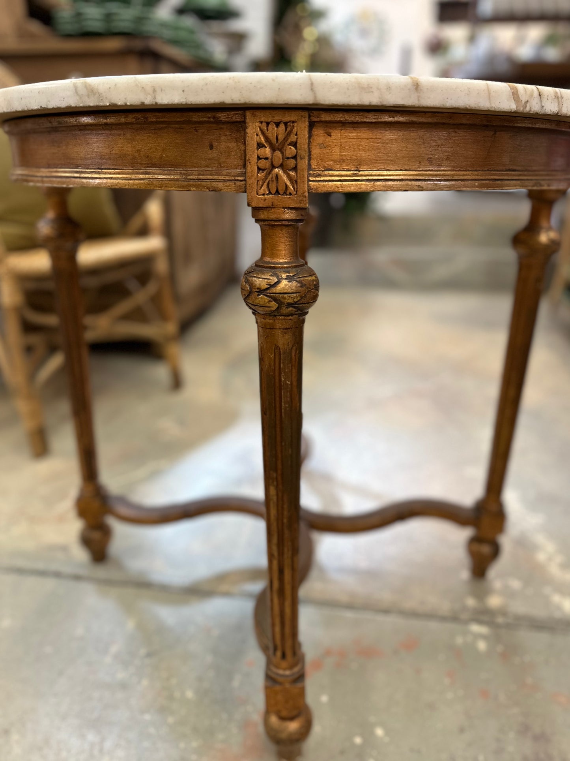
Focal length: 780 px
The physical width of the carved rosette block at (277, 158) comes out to 6 centimetres.
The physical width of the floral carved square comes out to 4 centimetres.
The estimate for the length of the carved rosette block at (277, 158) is 10 centimetres.
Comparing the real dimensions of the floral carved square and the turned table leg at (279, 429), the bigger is the turned table leg.
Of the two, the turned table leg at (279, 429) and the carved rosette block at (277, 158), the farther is the turned table leg.
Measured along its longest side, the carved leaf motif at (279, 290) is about 8 centimetres.
